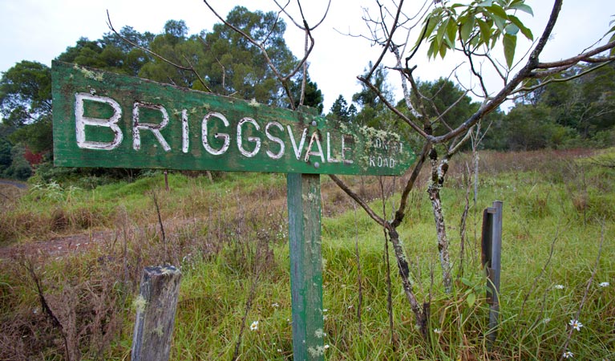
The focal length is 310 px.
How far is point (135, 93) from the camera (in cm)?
123.5
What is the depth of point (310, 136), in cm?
169.6
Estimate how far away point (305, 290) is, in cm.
168.0
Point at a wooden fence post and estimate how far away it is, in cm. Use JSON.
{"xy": [492, 263], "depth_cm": 212.2}
